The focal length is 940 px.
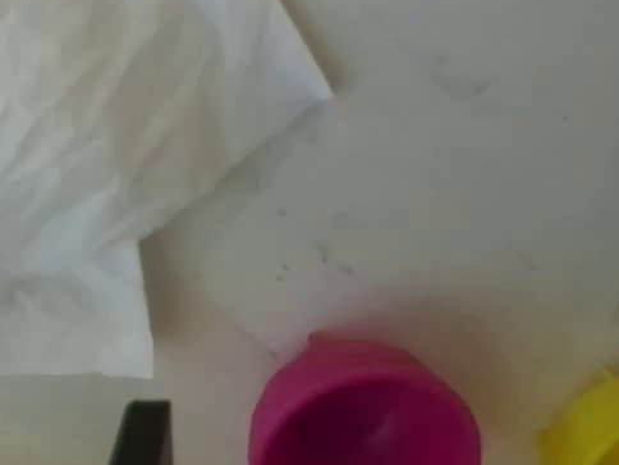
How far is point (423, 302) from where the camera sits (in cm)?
25.3

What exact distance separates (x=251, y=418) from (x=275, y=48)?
10.2 centimetres

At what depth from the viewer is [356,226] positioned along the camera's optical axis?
24.0 centimetres

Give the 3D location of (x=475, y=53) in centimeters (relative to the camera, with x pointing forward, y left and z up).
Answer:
(22.9, -3.9, 4.2)

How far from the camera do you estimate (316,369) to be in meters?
0.233

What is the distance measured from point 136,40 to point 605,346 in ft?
0.514

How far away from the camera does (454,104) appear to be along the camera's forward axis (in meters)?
0.233

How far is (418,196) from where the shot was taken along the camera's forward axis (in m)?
0.240

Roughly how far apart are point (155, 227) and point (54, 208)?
2.4 centimetres

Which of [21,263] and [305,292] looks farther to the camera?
[305,292]

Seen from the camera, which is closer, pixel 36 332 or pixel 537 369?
pixel 36 332

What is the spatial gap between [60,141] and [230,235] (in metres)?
0.054

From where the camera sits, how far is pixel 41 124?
0.193 m

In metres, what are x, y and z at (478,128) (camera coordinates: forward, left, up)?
(0.237, -0.041, 0.025)

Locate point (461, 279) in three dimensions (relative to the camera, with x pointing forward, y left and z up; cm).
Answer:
(25.2, -4.0, -1.3)

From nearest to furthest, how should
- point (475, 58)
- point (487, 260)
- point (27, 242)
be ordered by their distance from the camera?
1. point (27, 242)
2. point (475, 58)
3. point (487, 260)

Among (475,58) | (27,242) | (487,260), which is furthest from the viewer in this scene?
(487,260)

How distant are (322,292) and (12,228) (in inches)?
3.24

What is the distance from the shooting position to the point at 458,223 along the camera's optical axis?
0.246m

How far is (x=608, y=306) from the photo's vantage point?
0.265 meters

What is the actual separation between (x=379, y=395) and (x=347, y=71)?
86 millimetres

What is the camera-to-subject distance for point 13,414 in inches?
9.46

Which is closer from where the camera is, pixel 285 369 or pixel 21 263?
pixel 21 263
